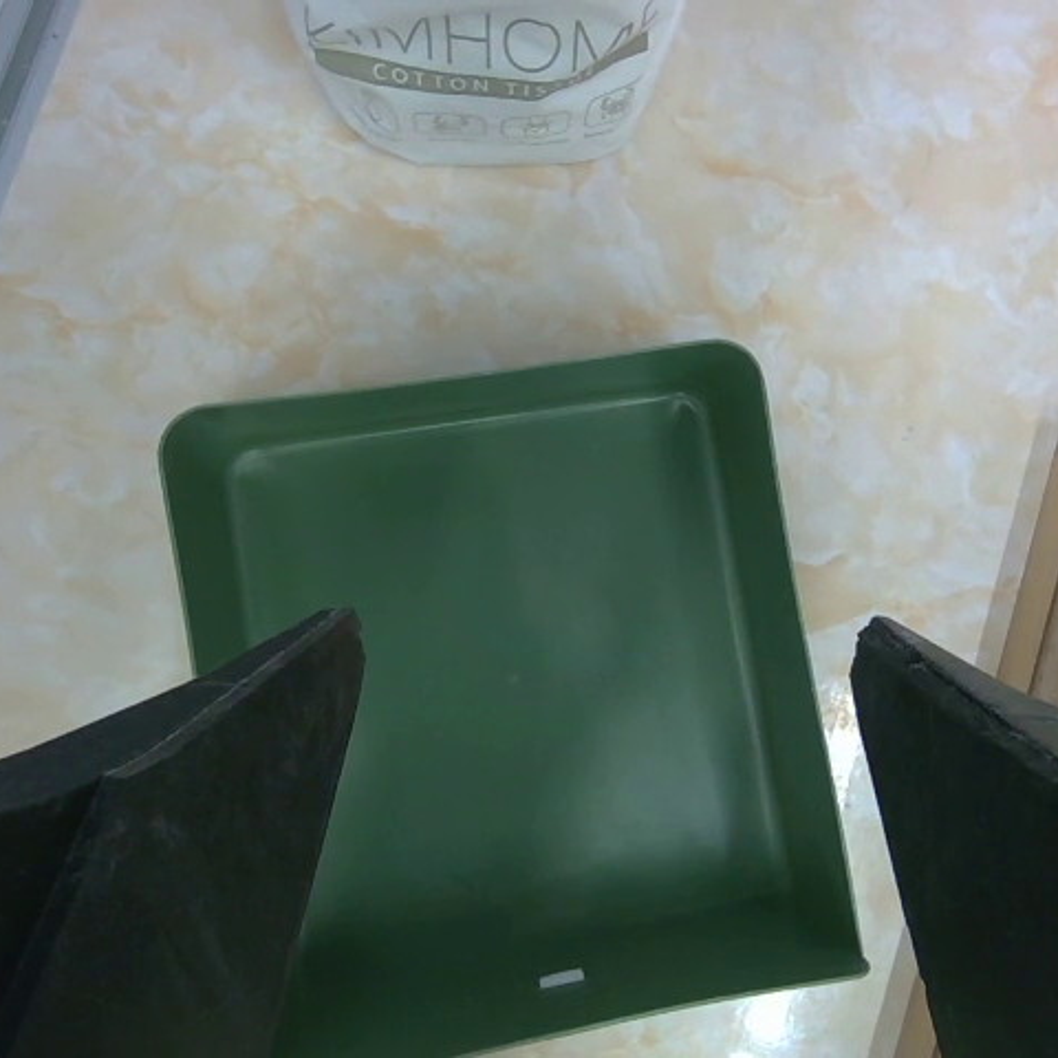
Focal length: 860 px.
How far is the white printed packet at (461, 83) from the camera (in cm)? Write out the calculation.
Actual span ≈ 10.8 cm
Opposite edges: (320, 83), (651, 83)
Span in pixels = 651 − 320 = 331 px
Depth = focal length × actual span / span in pixels = 860 × 10.8 / 331 = 28.1 cm
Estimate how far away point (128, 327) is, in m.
0.302
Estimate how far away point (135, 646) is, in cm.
29.5
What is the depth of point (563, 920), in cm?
30.2
